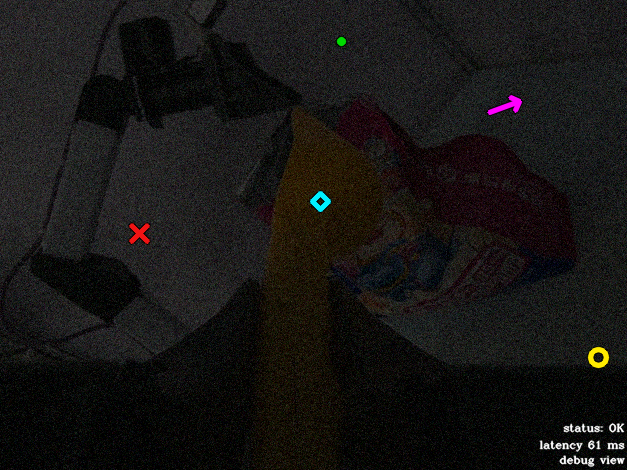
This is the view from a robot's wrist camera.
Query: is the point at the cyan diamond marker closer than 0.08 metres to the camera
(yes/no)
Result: no
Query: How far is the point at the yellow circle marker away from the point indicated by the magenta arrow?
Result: 0.471 metres
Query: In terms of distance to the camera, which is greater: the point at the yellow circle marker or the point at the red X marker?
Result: the point at the red X marker
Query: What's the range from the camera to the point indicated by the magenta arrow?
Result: 0.718 metres
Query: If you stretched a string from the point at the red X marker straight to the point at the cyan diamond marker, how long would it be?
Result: 0.784 metres
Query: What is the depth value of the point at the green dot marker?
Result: 0.848 metres
